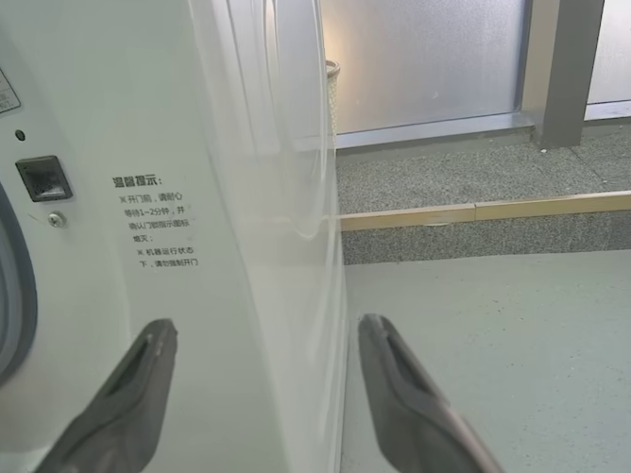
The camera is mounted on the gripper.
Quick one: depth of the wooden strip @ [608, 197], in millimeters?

876 millimeters

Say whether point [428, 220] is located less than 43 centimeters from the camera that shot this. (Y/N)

N

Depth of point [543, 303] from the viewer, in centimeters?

81.5 centimeters

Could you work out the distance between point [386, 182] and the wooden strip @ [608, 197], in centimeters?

39.9 centimeters

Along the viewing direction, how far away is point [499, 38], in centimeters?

107.3 centimeters

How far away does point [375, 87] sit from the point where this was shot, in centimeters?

114.0 centimeters

